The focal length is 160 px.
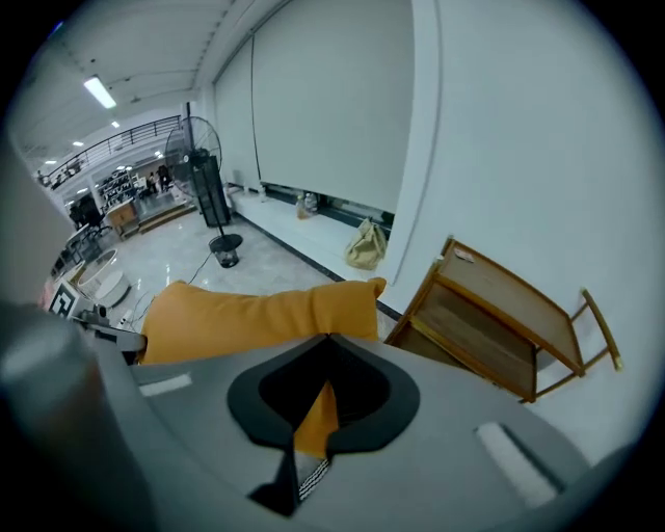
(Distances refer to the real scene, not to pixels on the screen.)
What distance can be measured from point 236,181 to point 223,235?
4.053ft

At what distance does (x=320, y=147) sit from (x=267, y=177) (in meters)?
0.907

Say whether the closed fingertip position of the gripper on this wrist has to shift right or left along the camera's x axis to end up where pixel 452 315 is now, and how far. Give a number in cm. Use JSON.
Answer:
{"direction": "right", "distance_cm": 50.4}

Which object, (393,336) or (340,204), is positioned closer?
(393,336)

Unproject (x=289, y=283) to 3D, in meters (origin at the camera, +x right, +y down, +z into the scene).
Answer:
(-0.358, 0.165, 1.268)

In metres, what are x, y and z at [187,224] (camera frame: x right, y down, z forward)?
(-2.694, -0.713, 2.262)

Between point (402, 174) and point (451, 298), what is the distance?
0.667 m

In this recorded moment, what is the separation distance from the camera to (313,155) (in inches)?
41.07

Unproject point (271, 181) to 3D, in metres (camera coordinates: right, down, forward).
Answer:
(-0.675, -0.910, 1.564)

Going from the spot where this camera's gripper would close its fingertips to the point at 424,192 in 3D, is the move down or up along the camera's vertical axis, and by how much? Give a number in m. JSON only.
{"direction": "up", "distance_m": 0.342}

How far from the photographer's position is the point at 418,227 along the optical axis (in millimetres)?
644

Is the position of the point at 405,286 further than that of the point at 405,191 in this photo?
Yes

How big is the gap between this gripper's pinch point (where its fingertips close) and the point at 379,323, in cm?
101.5

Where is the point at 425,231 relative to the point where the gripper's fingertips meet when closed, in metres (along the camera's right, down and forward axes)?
(0.417, -0.195, 0.521)

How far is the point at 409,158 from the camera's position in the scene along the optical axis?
0.524m

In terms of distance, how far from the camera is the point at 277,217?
1490mm

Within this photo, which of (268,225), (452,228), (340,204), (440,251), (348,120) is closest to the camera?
(452,228)

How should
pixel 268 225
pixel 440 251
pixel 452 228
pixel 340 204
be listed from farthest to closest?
1. pixel 268 225
2. pixel 340 204
3. pixel 440 251
4. pixel 452 228

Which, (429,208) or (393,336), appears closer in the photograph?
(429,208)

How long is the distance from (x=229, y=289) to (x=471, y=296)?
4.940 feet

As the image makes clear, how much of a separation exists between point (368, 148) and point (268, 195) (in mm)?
1601

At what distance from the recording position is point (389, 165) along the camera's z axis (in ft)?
2.465

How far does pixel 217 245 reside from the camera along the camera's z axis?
1.527 meters

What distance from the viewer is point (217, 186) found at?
75.97 inches

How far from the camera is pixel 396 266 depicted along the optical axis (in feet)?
2.645

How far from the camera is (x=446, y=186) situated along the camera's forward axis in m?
0.490

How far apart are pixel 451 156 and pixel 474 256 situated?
0.385 meters
